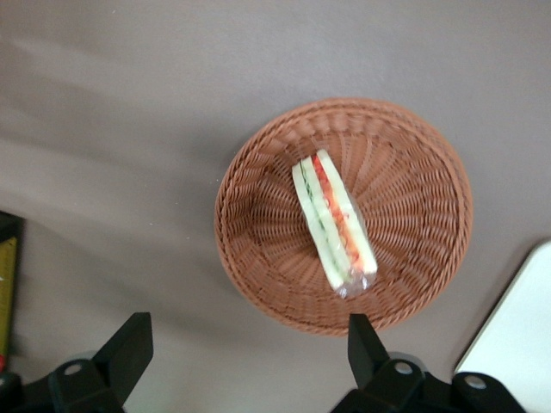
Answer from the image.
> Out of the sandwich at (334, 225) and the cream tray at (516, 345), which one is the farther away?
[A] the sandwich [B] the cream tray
B
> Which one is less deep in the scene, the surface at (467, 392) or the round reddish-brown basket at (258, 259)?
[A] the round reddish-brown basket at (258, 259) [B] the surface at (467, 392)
B
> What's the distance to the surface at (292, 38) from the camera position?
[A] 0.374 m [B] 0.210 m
A
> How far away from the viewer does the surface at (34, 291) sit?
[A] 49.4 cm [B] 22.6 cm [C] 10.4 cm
A
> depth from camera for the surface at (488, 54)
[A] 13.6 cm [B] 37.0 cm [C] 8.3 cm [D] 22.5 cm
B
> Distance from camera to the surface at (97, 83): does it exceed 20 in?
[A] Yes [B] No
B
